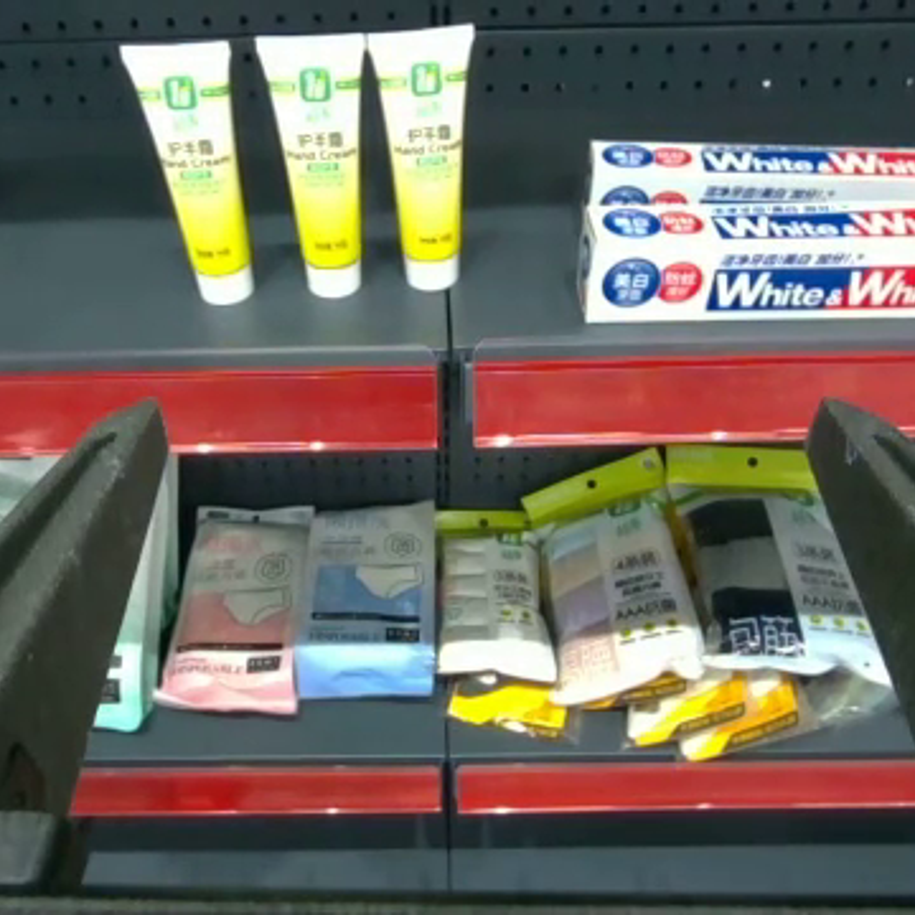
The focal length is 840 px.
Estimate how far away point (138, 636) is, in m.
0.70
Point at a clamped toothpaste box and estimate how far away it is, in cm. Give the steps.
Location: (695, 263)
Edge pixels: (823, 203), (825, 315)
Apparent span = sqrt((825 - 823)^2 + (315 - 203)^2) = 112 px
Physical span ≈ 5.1 cm
Depth = focal length * physical span / apparent span = 840 * 5.1 / 112 = 38.2 cm
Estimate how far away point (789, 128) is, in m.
0.57
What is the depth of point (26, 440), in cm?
40.0
